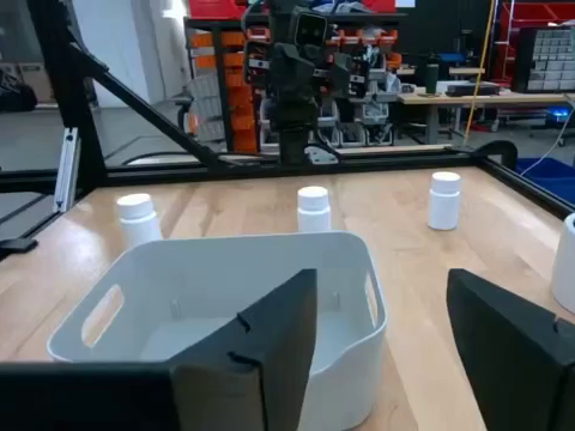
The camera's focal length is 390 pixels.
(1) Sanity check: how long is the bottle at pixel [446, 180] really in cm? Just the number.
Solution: 7.6
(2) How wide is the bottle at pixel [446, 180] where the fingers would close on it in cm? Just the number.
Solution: 4.0
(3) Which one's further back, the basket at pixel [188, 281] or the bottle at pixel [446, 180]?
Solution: bottle
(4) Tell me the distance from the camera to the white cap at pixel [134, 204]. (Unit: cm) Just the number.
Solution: 43.4
